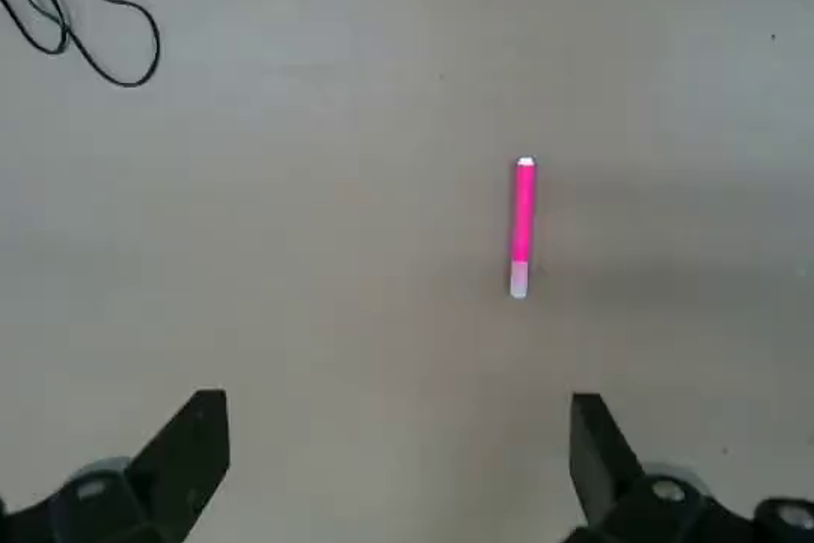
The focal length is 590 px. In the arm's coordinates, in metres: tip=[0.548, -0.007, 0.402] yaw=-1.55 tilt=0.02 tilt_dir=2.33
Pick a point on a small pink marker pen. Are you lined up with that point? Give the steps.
Small pink marker pen: at (526, 165)
Spot straight below the gripper: (438, 206)
Error right in the image: about 0.081 m
Error up in the image: about 0.039 m
Image right, in the arm's axes = (cos(yaw), sin(yaw)) = (cos(-1.55), sin(-1.55)) = (0.021, -1.000)
Image up, in the arm's axes = (-sin(yaw), cos(yaw)) = (1.000, 0.021)
Move = error right * image right + error up * image up = 0.081 * (0.021, -1.000) + 0.039 * (1.000, 0.021) = (0.041, -0.080) m
Goal = tip + move = (0.548, -0.007) + (0.041, -0.080) = (0.589, -0.087) m
Distance to move = sqrt(0.041^2 + (-0.080)^2) = 0.090 m
Lined up (within 0.02 m)? 0.090 >= 0.02, so no
